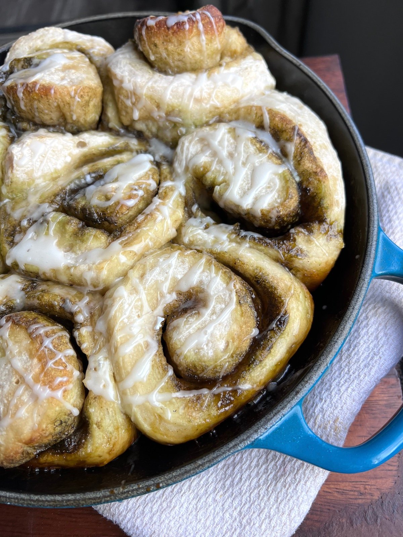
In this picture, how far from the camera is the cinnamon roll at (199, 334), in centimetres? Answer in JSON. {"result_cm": 35.4}
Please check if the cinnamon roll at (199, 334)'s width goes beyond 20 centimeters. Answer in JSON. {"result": false}
